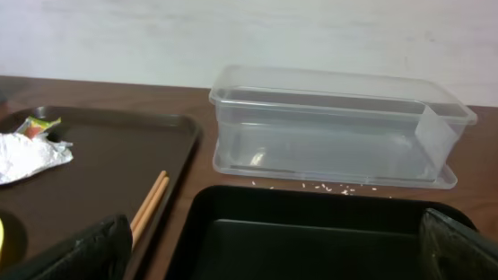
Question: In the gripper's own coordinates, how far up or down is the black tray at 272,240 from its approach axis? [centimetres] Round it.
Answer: Down: 15cm

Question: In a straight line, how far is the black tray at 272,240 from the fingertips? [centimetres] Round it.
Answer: Around 21cm

